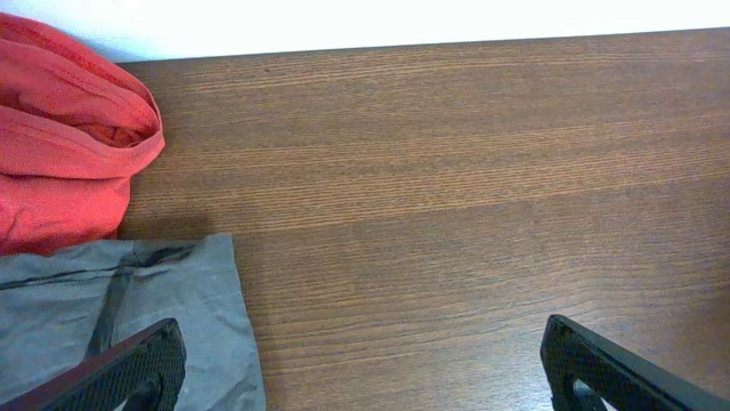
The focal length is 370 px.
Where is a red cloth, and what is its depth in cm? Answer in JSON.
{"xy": [80, 113], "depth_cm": 25.5}
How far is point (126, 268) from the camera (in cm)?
24.6
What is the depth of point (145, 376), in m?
0.079
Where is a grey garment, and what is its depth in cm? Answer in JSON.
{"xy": [84, 296], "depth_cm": 23.4}
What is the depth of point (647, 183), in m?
0.328
